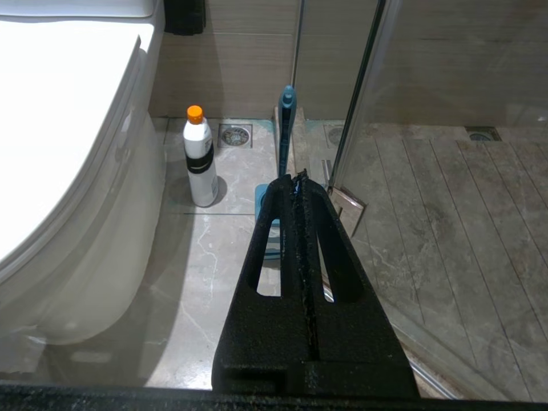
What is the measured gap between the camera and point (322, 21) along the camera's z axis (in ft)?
2.593

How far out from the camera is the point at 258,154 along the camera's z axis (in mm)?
974

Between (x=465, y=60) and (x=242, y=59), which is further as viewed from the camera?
(x=242, y=59)

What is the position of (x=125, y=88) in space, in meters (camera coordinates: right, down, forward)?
(-0.205, -0.162, 0.498)

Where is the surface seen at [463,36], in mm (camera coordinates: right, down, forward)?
(167, -149, 329)

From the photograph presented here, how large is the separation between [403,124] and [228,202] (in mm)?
542

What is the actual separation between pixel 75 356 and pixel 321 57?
0.811m

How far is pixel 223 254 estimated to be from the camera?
80.0 centimetres

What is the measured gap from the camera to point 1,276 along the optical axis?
1.099 ft

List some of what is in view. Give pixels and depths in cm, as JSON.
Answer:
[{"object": "white cleaner bottle", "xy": [199, 160], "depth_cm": 75.2}]

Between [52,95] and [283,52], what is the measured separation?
0.573m

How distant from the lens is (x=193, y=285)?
0.754m

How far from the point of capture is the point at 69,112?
1.488 feet

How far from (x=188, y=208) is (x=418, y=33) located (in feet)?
2.091

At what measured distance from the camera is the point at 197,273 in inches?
30.30

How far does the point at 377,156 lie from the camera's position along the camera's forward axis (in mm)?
451

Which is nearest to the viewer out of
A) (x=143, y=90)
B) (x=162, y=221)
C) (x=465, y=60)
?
(x=465, y=60)

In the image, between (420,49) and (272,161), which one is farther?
(272,161)
